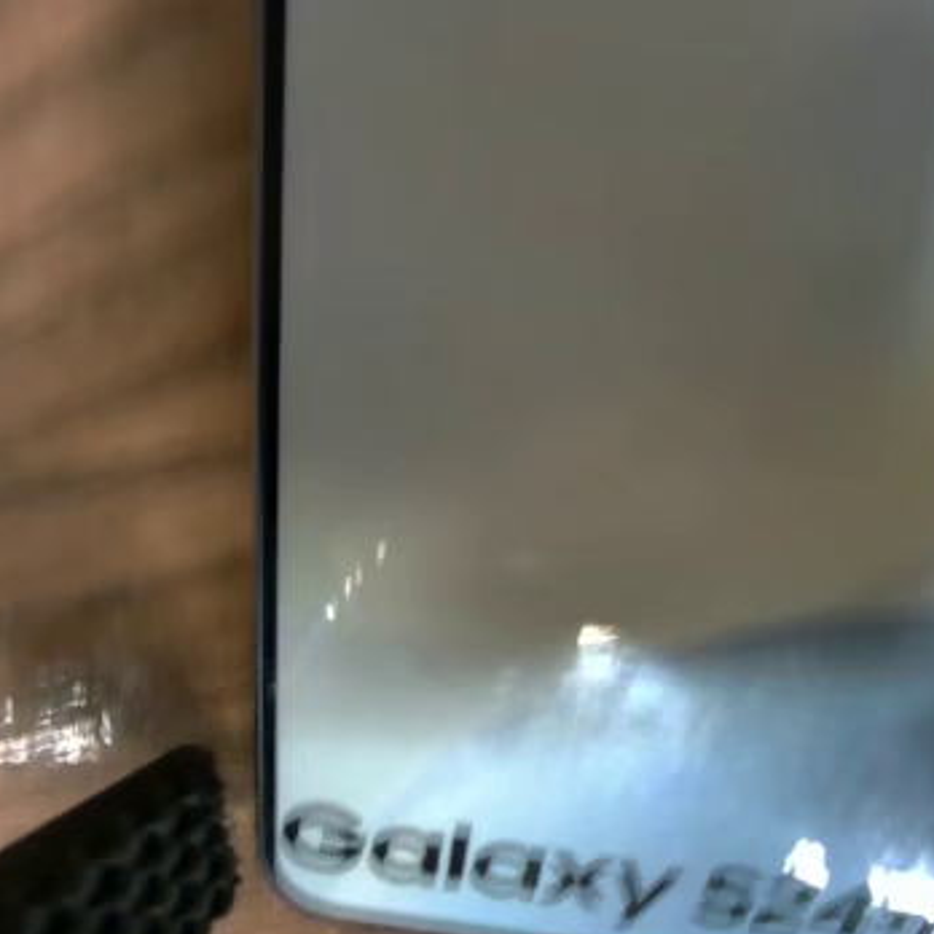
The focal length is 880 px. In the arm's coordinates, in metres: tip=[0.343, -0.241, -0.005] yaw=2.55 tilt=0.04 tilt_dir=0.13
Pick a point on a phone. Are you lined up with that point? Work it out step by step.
Phone: pixel (787, 296)
Where the gripper would land: (570, 793)
Offset right in the picture ≈ 0.017 m
Offset up in the picture ≈ 0.055 m
Picture right, in the arm's axes = (cos(yaw), sin(yaw)) = (cos(2.55), sin(2.55)) = (-0.830, 0.558)
Picture up, in the arm's axes = (-sin(yaw), cos(yaw)) = (-0.558, -0.830)
Move = offset right × picture right + offset up × picture up = 0.017 × (-0.830, 0.558) + 0.055 × (-0.558, -0.830) = (-0.045, -0.036) m
Target = tip + move = (0.343, -0.241) + (-0.045, -0.036) = (0.298, -0.277) m
Distance to move = √((-0.045)² + (-0.036)²) = 0.058 m
Lined up (within 0.02 m)? 0.058 ≥ 0.02, so no
